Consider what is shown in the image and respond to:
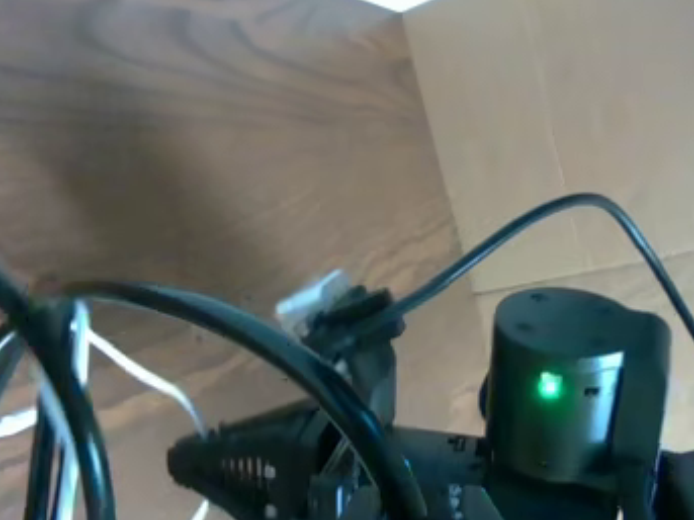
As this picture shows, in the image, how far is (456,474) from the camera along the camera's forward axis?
278 mm

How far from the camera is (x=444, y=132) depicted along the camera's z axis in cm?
92.1

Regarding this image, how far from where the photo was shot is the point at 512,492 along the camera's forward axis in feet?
0.880

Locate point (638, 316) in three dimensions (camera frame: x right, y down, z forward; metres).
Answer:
(0.118, 0.023, 0.254)

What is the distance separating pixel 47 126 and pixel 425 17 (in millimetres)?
615

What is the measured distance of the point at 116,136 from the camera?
46.7 cm

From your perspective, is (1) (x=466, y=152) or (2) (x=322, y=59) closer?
(2) (x=322, y=59)

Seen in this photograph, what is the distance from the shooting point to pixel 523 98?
0.855m

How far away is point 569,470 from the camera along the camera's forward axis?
242 mm

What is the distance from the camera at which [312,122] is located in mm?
679

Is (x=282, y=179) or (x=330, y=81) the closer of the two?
(x=282, y=179)

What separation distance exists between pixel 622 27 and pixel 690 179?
7.98 inches

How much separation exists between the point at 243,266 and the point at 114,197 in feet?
0.409

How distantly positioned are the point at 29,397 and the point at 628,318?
31.5 cm

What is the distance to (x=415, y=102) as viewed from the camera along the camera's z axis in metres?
0.913

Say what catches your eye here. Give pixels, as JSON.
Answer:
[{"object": "black cable", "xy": [75, 429]}]

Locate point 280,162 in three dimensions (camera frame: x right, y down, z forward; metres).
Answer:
(-0.059, -0.088, 0.617)

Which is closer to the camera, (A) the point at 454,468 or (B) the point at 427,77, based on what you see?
(A) the point at 454,468
